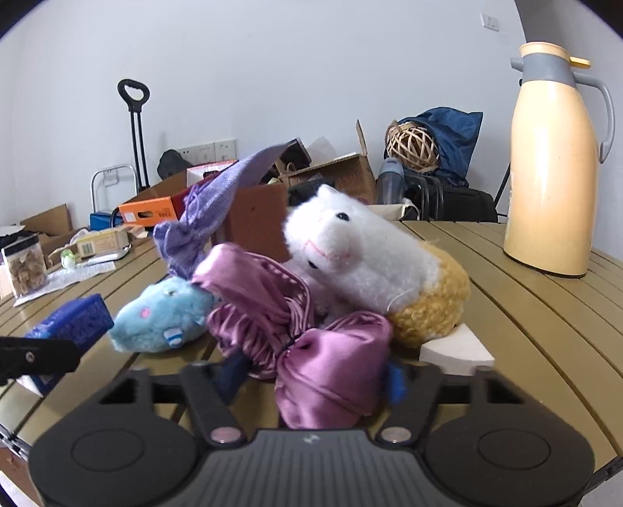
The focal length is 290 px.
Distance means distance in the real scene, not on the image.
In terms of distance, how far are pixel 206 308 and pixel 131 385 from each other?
0.118 m

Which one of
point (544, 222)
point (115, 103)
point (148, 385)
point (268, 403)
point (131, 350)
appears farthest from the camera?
point (115, 103)

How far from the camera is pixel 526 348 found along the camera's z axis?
6.41 inches

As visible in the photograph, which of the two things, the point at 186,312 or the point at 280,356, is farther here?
the point at 186,312

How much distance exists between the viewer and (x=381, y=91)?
0.926 m

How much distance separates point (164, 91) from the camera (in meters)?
0.915

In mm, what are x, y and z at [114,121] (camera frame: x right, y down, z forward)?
(-911, -731, 939)

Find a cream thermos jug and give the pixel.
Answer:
(553,164)

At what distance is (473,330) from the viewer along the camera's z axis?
7.59 inches

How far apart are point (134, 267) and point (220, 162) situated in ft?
2.018

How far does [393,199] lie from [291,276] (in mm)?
591

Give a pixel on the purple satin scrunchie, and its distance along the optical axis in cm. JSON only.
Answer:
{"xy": [331, 374], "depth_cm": 10.5}

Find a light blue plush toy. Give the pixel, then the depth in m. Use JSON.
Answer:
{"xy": [164, 316], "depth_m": 0.171}

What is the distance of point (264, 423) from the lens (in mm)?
131

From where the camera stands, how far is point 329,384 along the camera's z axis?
4.10 inches

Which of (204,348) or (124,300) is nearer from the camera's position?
(204,348)

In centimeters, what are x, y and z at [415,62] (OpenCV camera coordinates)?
(41.0, -87.8, 86.9)

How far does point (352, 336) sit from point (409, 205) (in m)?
0.553

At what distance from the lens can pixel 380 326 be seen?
12.3 centimetres

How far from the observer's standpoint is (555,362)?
0.142 m
